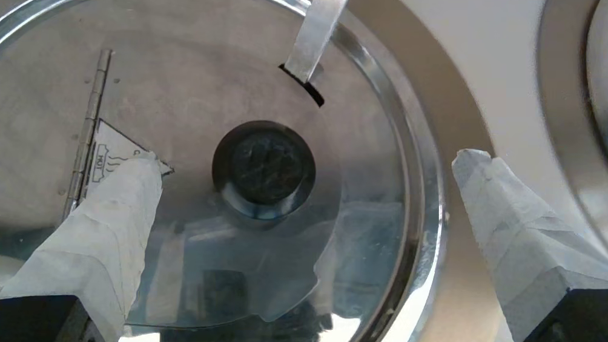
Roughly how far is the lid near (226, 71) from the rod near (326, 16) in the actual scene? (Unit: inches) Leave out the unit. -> 2.3
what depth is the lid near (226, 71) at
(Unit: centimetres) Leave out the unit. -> 20.5
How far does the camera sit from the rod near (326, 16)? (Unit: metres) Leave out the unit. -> 0.192
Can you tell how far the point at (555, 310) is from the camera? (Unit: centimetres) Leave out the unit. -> 8.3
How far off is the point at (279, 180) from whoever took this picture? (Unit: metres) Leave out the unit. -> 0.168
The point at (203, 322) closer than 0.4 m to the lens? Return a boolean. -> True
